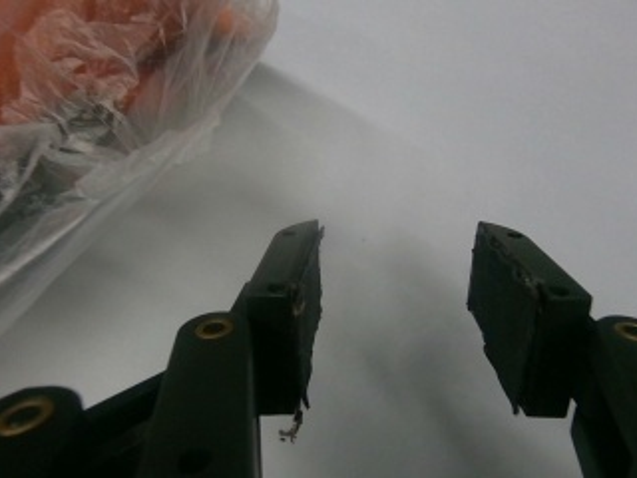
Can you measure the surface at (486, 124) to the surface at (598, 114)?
Around 0.055m
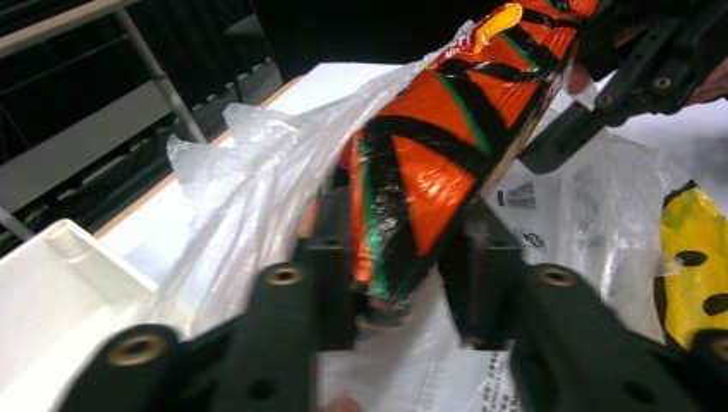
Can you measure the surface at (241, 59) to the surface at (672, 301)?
Around 2.579m
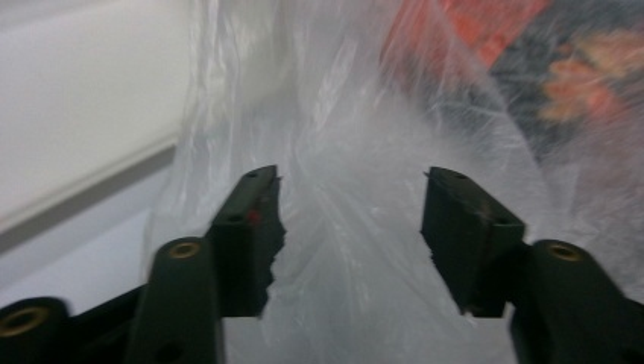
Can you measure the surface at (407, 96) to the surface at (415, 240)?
Around 0.101m
